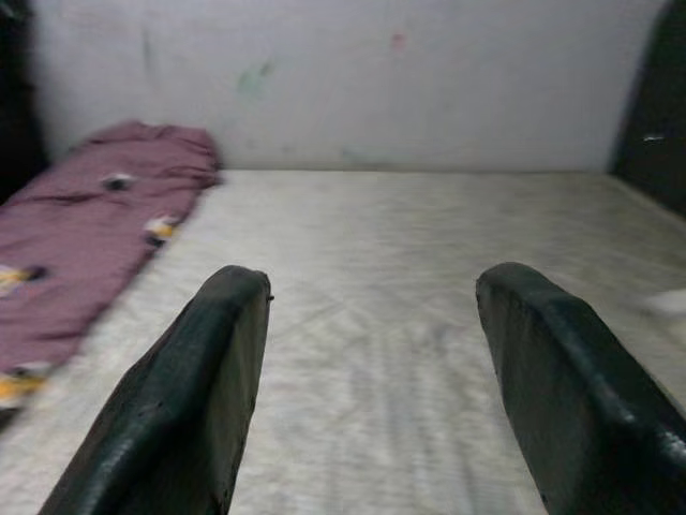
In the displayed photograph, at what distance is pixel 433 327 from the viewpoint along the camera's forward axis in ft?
2.38

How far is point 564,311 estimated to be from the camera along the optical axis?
7.3cm

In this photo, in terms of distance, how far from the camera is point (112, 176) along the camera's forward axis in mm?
1171

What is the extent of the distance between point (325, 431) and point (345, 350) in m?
0.15

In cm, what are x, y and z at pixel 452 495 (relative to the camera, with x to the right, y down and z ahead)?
(11.9, 26.5, 48.1)

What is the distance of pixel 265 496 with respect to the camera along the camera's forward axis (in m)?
0.48

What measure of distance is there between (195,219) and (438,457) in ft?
2.66

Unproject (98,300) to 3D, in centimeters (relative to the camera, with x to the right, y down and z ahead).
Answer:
(-43.7, 8.3, 77.1)

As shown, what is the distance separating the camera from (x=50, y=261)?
34.73 inches

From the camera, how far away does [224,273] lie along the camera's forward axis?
9.0 cm

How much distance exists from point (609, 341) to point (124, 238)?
1027 millimetres

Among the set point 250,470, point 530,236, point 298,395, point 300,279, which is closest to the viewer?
point 250,470

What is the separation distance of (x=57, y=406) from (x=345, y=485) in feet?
1.35

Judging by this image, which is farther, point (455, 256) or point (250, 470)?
point (455, 256)

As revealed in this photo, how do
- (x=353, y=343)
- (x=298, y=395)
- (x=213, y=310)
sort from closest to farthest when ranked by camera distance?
(x=213, y=310)
(x=298, y=395)
(x=353, y=343)

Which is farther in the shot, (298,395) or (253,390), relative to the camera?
(298,395)

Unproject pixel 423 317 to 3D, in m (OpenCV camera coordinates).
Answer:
(0.135, 0.108, 0.752)

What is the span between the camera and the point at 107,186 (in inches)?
44.91

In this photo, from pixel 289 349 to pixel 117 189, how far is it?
0.75m

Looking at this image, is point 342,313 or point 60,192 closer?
point 342,313

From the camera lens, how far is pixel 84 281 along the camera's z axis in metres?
0.82

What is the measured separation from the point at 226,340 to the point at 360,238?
0.92 m

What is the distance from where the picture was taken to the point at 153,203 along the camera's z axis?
109.6cm
